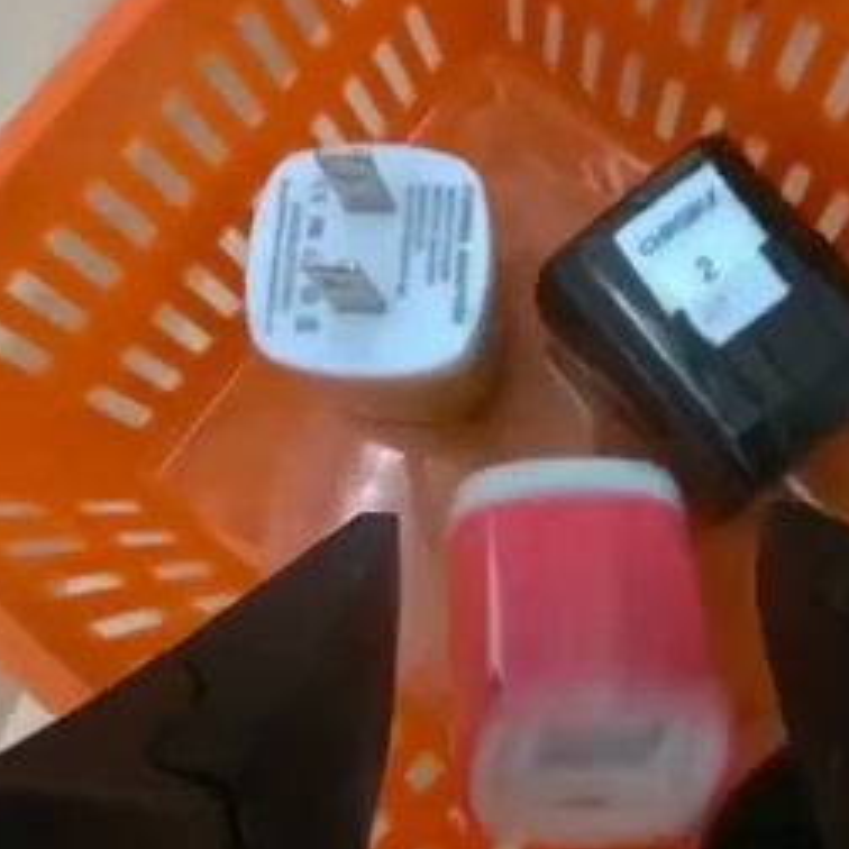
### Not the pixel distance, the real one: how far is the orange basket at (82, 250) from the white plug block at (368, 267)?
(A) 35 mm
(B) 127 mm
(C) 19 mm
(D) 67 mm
(A)

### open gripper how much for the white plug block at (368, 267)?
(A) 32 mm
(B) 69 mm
(A)

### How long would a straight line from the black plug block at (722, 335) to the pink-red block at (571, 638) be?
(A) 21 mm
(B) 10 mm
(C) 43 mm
(C)

